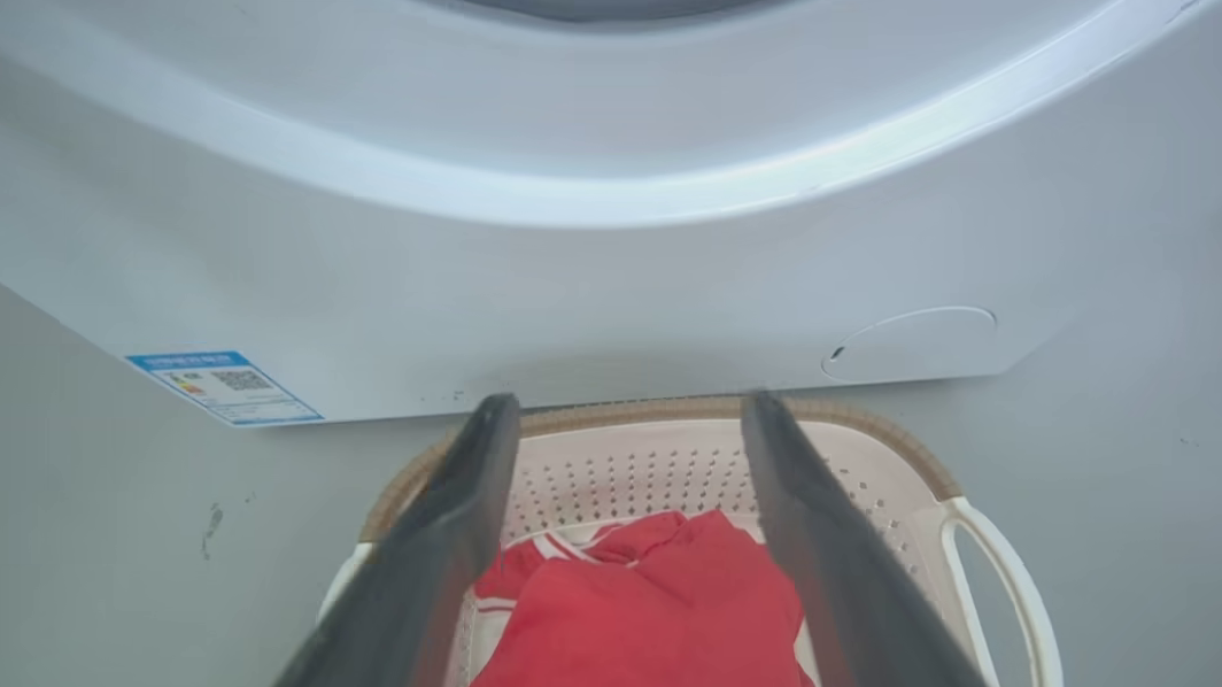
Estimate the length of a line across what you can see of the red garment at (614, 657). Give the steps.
Real size: about 17.3 cm
Edges: (492, 657), (794, 657)
Size in pixels = 794 - 492 = 302 px
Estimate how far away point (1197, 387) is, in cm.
47.8
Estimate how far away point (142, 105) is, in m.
0.190
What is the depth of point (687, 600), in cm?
29.0
